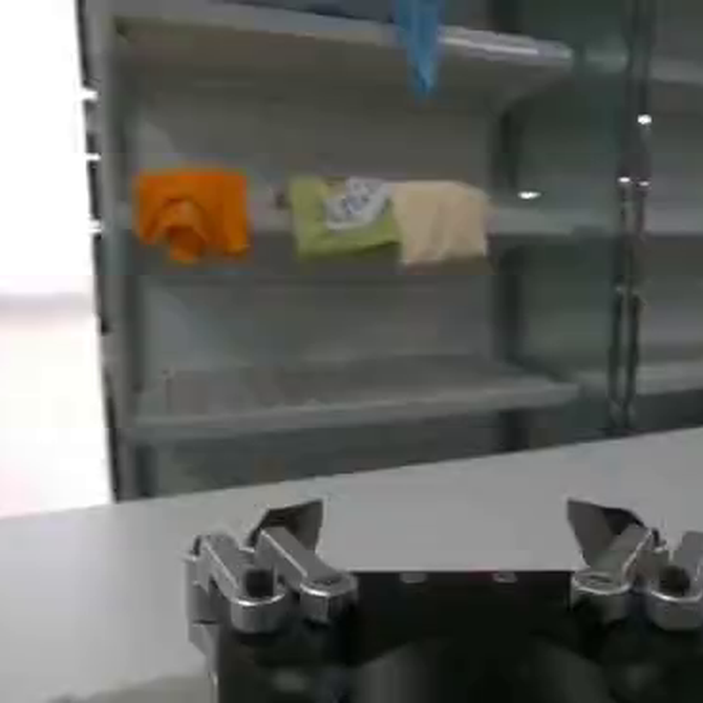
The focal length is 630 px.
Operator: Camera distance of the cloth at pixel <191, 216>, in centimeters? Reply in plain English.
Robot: Relative to the camera, the cloth at pixel <191, 216> sits at a depth of 105 centimeters.
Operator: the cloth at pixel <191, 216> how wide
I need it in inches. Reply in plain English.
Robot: From the image, the width of the cloth at pixel <191, 216> is estimated at 7 inches.
